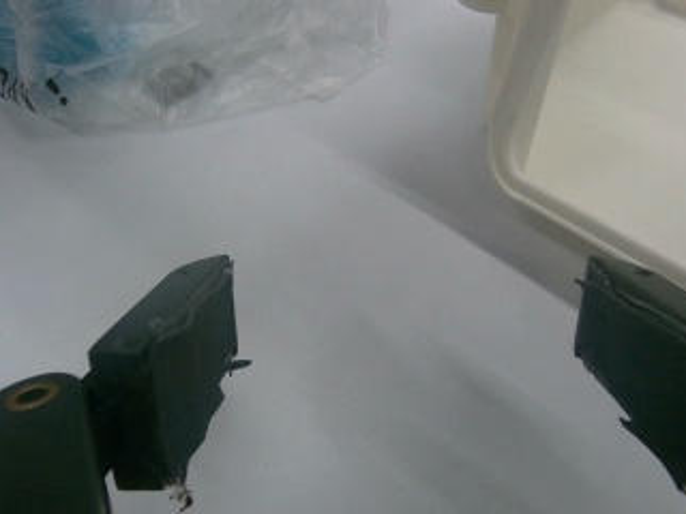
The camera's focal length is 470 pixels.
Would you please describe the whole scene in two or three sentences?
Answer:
The camera looks down at a plain white surface, with two worn, dark gripper fingers reaching in from the left and right. A crinkled clear plastic bag with some blue on it lies at the upper left, and part of a cream-coloured container with a rounded corner is visible at the upper right. The surface between the fingers is empty apart from soft shadows.
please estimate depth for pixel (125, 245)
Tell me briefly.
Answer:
The depth at pixel (125, 245) is 15.7 cm.
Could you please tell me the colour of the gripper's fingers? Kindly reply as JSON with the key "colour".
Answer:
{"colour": "black"}
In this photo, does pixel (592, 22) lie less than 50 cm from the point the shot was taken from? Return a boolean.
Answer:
True
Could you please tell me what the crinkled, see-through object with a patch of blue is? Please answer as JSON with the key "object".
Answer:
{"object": "plastic bag"}
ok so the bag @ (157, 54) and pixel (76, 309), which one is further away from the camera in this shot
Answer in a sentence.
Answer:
Between pixel (76, 309) and the bag @ (157, 54), the one that lies farther from the camera is the bag @ (157, 54).
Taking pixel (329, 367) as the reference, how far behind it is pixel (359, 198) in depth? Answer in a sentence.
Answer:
The additional distance from the camera to pixel (359, 198), beyond pixel (329, 367), is 3.6 cm.
